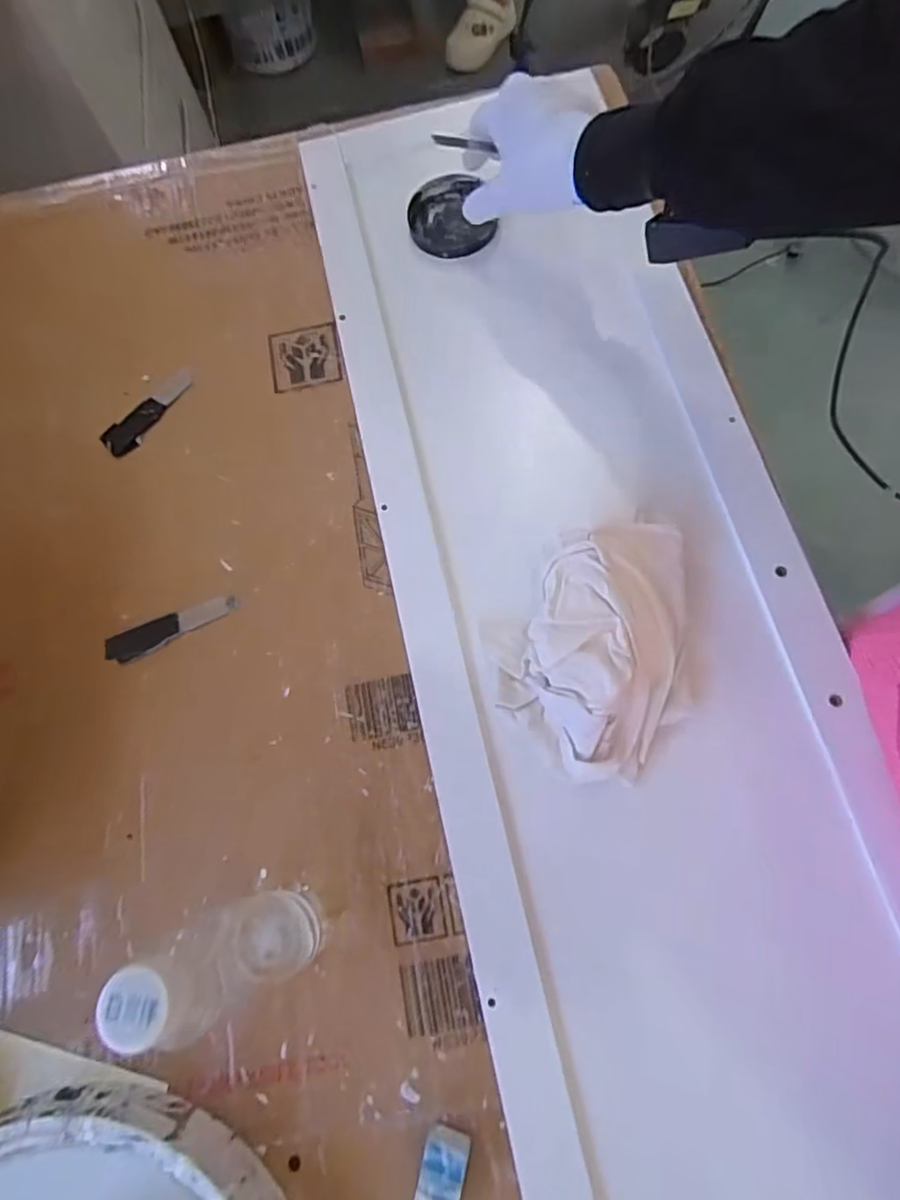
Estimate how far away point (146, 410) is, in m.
0.56
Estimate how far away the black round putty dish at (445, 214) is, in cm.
57.6
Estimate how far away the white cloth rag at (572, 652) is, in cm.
43.7
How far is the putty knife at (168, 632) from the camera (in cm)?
50.0
